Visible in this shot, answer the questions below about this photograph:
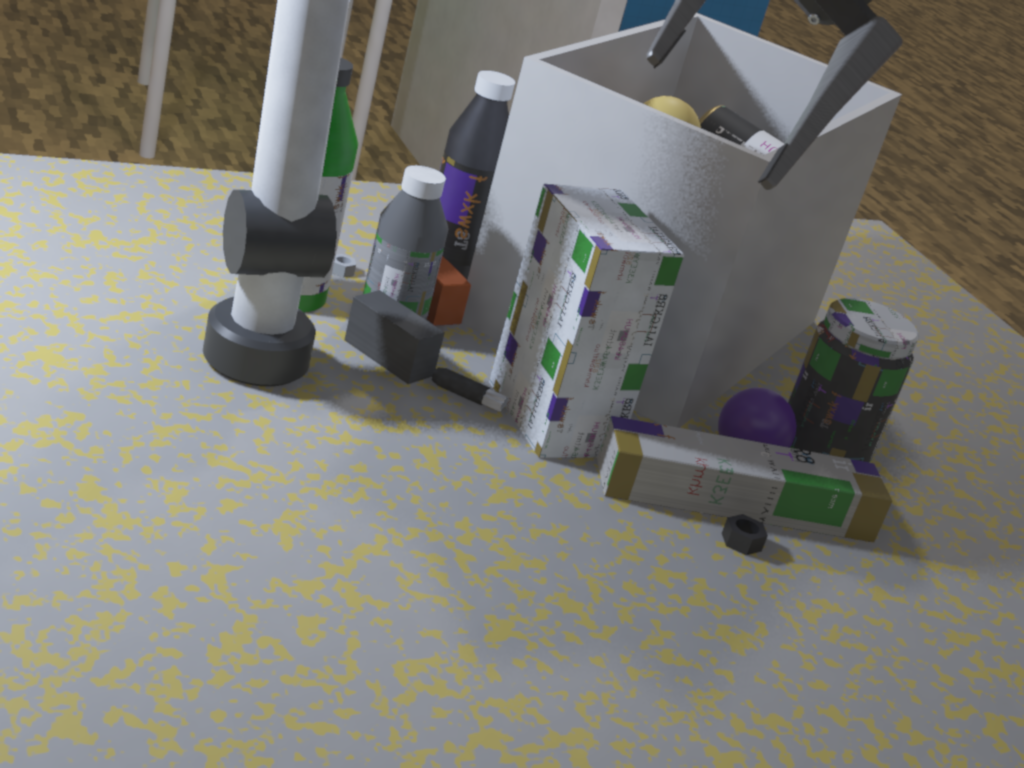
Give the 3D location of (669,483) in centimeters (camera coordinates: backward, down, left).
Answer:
(-102.7, 6.7, -10.7)

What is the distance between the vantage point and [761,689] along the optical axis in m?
0.888

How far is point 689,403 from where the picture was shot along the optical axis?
1133 mm

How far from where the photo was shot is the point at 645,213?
1090mm

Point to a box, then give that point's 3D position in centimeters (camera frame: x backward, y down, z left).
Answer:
[742,479], at (-102.9, 6.5, -15.7)

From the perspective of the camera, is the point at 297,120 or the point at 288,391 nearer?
the point at 297,120

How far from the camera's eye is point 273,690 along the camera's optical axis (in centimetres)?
78.7

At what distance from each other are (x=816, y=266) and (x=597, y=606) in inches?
18.96

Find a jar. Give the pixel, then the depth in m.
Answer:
[851, 379], 1.095 m

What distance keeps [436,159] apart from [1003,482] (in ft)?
6.506

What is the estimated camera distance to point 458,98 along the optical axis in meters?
2.931

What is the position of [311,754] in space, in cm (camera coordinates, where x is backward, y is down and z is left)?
(-75.4, 18.4, 10.0)

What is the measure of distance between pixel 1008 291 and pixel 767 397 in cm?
240.9

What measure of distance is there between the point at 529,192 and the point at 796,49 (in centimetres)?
379.8

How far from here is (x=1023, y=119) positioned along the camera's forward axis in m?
4.654

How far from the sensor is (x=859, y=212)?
3.529 m

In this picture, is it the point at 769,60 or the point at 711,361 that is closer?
the point at 711,361

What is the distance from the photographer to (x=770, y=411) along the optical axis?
1085 millimetres

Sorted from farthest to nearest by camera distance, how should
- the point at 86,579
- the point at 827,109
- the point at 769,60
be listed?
the point at 769,60
the point at 86,579
the point at 827,109
